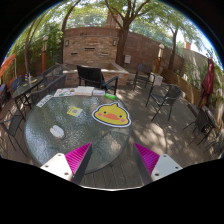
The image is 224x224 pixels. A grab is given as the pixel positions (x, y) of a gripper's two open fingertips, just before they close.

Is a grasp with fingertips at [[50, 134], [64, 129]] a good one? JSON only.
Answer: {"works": true}

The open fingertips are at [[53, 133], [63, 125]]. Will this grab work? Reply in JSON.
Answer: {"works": false, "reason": "finger_hits_object"}

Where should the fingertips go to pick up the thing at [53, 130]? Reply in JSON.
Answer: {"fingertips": [[52, 136], [61, 127]]}

